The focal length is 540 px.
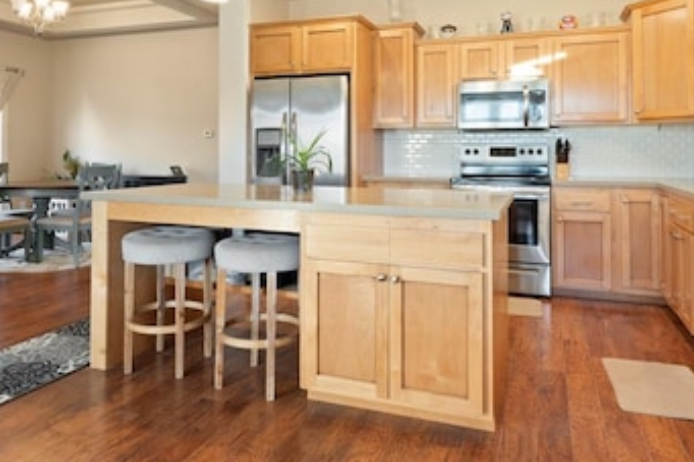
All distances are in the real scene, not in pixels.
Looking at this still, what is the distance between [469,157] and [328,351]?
2.90m

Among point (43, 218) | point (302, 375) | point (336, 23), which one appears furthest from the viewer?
point (43, 218)

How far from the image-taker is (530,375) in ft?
9.49

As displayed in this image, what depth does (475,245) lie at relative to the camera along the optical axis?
2.15 meters

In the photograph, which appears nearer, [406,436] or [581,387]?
[406,436]

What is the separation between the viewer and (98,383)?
2783 mm

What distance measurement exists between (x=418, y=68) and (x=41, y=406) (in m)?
3.72

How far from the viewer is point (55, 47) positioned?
7.31m

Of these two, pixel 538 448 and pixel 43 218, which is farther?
pixel 43 218

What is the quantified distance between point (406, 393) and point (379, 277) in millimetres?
494

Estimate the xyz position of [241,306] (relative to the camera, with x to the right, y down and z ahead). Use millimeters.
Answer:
(-750, 506, 3974)

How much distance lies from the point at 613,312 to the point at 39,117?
7.32 meters

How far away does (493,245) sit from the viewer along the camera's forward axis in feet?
7.12

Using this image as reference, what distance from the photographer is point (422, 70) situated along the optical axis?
4724 millimetres

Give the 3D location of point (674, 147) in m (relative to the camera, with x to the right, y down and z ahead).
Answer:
(2.71, -0.71, 4.37)

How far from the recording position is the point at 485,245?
2136mm

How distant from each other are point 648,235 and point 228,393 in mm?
3170

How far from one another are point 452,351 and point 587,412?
73 cm

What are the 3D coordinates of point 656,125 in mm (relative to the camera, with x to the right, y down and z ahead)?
(2534, -881, 4305)

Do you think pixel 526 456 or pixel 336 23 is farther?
pixel 336 23

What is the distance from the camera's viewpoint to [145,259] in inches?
108

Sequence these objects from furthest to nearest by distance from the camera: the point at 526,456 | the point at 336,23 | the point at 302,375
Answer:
1. the point at 336,23
2. the point at 302,375
3. the point at 526,456

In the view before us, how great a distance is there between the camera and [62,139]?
7.45m
